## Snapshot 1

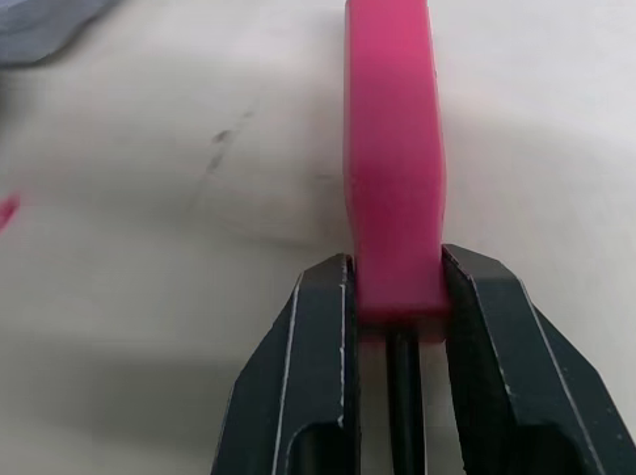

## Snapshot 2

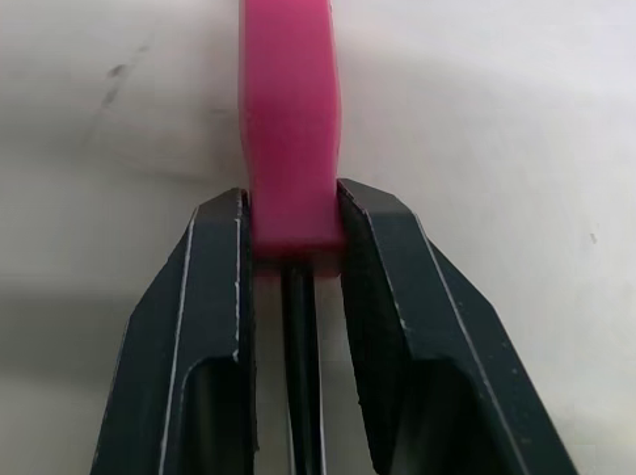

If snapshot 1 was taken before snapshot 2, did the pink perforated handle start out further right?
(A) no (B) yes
(B)
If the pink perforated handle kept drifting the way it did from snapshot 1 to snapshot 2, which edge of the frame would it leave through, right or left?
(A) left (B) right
(A)
